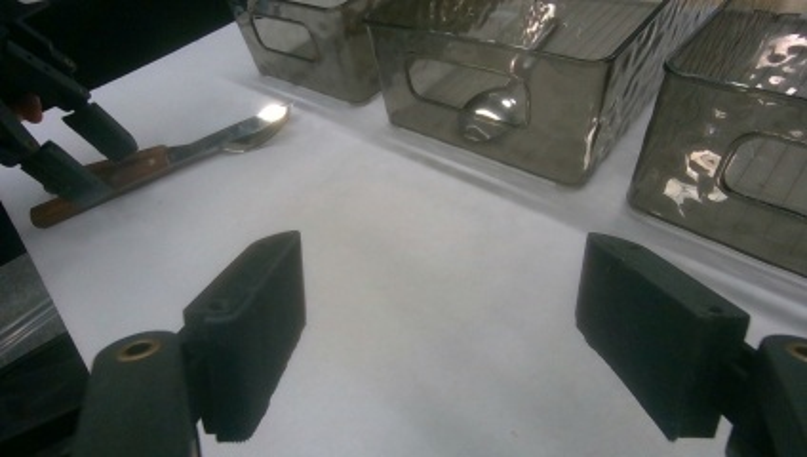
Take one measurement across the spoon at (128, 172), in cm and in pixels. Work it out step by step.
True size ~ 19.5 cm
Opposite edges: (31, 210), (287, 112)
Size in pixels = sqrt((287 - 31)**2 + (210 - 112)**2) = 274 px
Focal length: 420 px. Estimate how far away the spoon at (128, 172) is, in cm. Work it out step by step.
Depth = focal length * true size / size in pixels = 420 * 19.5 / 274 = 29.9 cm
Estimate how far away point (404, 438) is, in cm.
16.3
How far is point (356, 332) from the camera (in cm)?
19.8
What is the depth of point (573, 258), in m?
0.205
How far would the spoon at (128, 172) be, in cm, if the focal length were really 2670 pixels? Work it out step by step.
Depth = focal length * true size / size in pixels = 2670 * 19.5 / 274 = 190.0 cm
